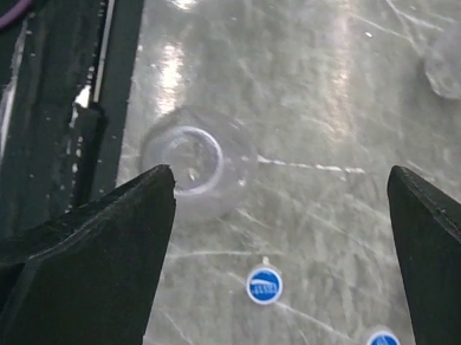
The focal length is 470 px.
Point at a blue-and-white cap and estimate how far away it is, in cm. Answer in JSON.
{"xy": [265, 279], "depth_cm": 37.8}
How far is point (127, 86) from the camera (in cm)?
40.9
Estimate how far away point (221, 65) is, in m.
0.412
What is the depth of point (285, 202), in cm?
40.1
